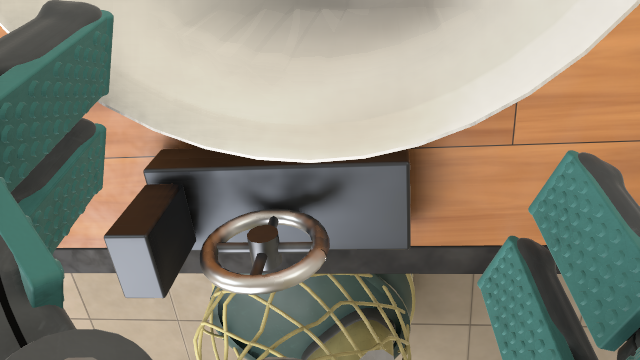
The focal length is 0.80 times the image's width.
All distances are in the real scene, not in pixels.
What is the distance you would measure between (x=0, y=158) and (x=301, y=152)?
0.233 ft

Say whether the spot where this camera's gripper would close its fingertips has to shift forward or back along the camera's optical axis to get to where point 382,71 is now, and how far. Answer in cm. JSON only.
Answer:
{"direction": "forward", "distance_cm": 2.3}

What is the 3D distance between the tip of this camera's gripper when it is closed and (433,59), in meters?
0.048

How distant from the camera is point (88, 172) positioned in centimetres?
12.8

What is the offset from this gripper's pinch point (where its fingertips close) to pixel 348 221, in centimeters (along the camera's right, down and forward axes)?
(2.7, 4.4, 37.0)

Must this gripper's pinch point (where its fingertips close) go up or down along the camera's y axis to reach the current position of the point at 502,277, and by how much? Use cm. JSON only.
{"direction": "down", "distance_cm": 3.0}

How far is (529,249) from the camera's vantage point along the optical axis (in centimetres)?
14.0

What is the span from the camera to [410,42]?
0.172 metres

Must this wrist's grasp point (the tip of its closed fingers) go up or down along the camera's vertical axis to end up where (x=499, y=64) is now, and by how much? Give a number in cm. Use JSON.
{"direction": "up", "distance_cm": 2.6}

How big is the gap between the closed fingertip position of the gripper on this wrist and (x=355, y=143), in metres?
0.010

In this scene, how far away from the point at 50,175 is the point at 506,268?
11.7 centimetres

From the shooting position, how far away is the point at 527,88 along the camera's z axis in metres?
0.121

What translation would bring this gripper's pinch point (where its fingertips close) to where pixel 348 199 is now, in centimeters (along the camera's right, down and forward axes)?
(2.6, 2.2, 35.8)

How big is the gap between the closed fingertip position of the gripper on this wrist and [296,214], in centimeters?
35.3

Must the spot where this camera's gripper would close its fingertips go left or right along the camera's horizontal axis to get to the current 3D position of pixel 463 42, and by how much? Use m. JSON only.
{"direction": "right", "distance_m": 0.040}

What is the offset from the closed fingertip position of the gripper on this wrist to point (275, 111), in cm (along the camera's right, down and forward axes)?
(-1.4, -1.6, 1.2)

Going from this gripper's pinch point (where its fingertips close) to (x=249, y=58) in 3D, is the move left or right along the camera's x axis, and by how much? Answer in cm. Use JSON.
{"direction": "left", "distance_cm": 2.5}

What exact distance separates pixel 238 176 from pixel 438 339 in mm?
1345

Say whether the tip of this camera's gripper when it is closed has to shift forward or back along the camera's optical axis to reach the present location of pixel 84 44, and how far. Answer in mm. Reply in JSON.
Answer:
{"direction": "back", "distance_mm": 32}

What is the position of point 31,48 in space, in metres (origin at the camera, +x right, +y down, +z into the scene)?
(-0.051, -0.023, 0.091)
